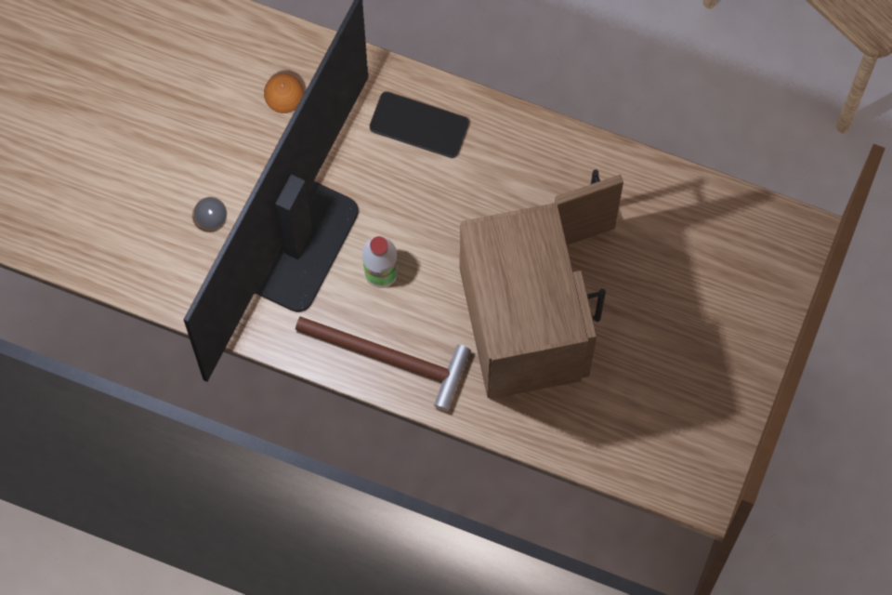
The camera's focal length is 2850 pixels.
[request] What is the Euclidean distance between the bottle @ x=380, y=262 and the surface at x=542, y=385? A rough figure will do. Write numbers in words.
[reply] Thirty-four centimetres
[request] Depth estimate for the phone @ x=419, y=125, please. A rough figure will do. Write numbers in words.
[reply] Four hundred eighty-seven centimetres
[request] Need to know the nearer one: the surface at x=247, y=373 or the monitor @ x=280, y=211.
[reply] The monitor @ x=280, y=211
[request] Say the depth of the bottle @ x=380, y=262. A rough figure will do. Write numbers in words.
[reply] Four hundred sixty-eight centimetres
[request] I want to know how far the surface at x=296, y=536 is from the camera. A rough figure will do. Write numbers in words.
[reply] Four hundred seventy-two centimetres
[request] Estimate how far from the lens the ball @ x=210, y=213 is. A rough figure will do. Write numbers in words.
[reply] Four hundred seventy-seven centimetres
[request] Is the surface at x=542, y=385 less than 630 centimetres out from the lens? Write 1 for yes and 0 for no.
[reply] 1
